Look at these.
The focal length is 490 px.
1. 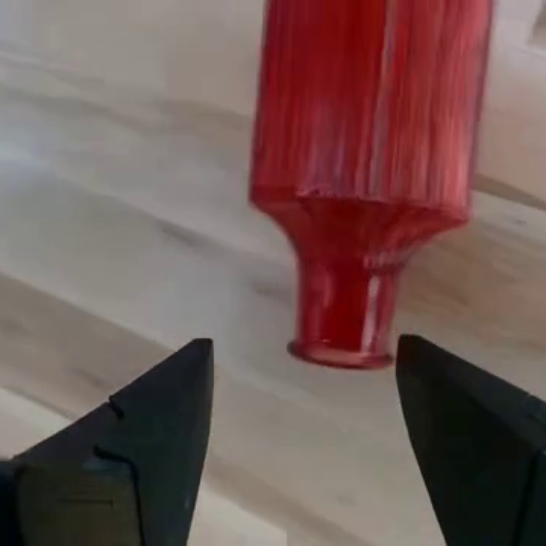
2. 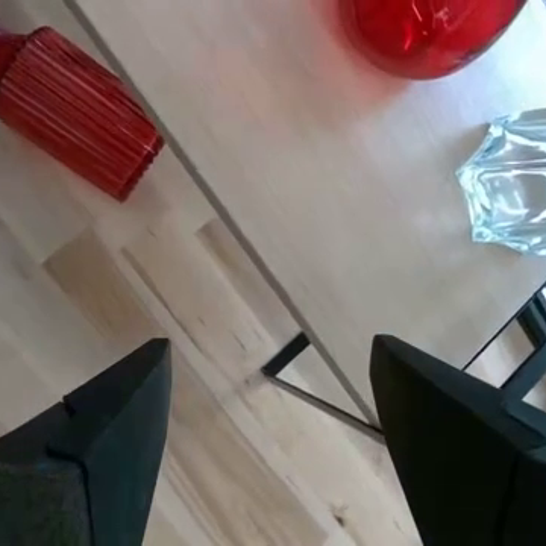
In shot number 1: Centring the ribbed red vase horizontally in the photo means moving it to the left.
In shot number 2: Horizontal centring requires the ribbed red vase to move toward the right.
